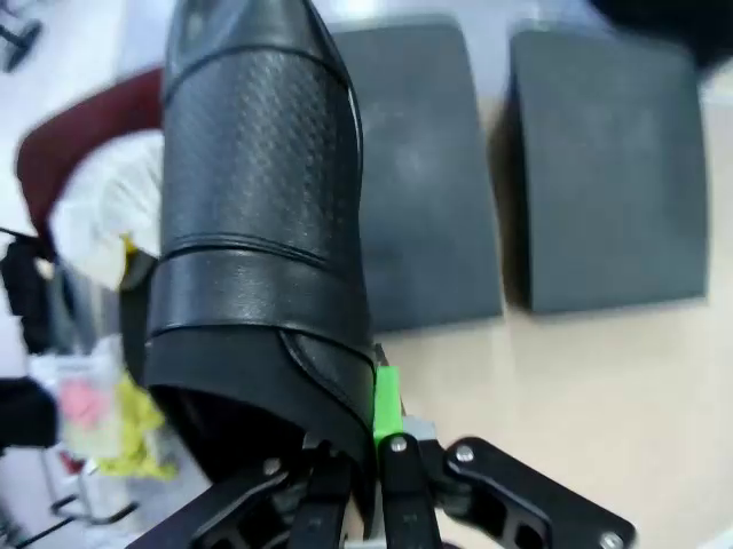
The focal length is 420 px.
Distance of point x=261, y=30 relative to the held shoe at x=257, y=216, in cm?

6.7

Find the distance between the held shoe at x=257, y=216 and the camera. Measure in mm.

107

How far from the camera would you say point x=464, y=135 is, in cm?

30.7

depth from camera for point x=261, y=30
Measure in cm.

11.7

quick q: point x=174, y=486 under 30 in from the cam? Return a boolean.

false

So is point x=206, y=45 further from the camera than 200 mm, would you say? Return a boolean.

false

